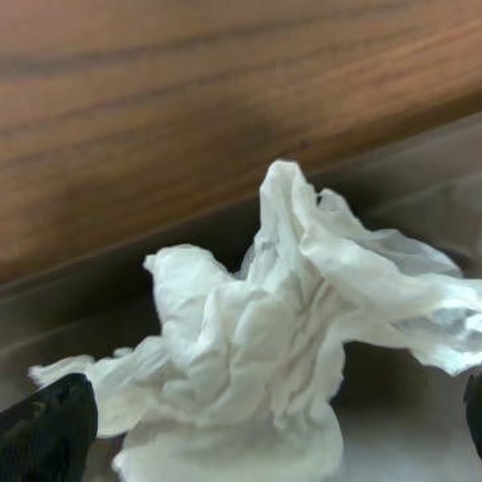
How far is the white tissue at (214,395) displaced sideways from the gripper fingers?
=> Left 14 millimetres.
